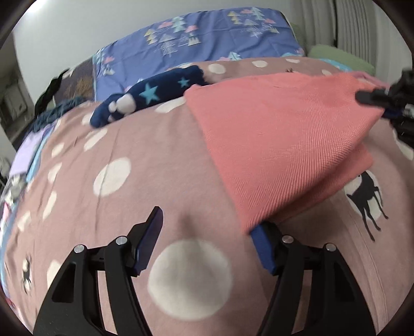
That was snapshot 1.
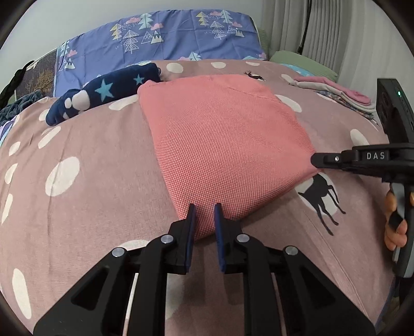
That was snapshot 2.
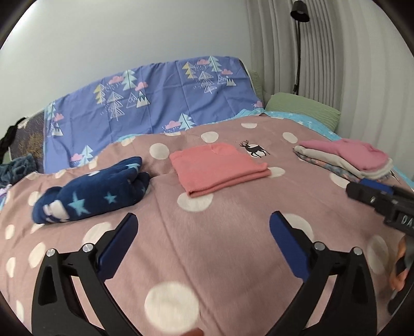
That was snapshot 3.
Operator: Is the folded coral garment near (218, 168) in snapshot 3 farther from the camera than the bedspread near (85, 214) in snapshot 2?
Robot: yep
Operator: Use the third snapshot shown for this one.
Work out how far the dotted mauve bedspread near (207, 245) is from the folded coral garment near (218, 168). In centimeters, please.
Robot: 19.8cm
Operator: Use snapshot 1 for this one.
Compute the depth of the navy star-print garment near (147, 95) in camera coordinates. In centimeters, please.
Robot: 36.8cm
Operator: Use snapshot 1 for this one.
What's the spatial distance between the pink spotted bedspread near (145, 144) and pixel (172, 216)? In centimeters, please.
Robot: 13.8cm
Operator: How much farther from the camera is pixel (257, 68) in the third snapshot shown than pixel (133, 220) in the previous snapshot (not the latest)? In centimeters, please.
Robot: 109.3cm
